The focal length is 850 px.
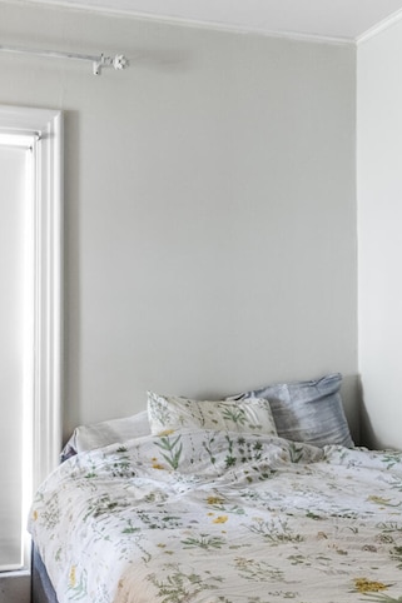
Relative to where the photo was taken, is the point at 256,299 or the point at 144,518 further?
the point at 256,299

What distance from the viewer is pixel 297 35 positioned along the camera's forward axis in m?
4.01

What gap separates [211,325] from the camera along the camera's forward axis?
3802 millimetres

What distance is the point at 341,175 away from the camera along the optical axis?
13.4 ft

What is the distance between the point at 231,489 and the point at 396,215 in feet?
5.04

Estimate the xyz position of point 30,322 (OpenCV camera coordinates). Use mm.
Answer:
(-717, 87, 3581)

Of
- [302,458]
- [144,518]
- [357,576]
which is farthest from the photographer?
[302,458]

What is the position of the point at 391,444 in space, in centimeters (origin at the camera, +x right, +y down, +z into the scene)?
(85, 64, 380)

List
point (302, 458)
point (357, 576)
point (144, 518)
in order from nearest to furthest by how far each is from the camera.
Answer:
1. point (357, 576)
2. point (144, 518)
3. point (302, 458)

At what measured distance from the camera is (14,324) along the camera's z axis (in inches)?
141

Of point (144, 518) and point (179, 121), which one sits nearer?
point (144, 518)

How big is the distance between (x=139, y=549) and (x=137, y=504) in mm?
549

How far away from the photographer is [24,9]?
142 inches

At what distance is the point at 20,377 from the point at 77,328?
1.03ft

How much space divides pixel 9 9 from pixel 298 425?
2.15 m

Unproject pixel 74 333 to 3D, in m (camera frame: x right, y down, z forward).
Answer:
(-0.54, 0.14, 3.60)

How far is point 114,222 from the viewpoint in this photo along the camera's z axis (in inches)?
145

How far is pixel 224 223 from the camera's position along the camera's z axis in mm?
3852

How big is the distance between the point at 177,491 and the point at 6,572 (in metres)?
1.05

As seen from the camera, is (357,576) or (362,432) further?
(362,432)

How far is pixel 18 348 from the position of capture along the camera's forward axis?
359 cm

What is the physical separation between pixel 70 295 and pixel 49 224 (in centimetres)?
31

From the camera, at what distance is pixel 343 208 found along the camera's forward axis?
13.4ft
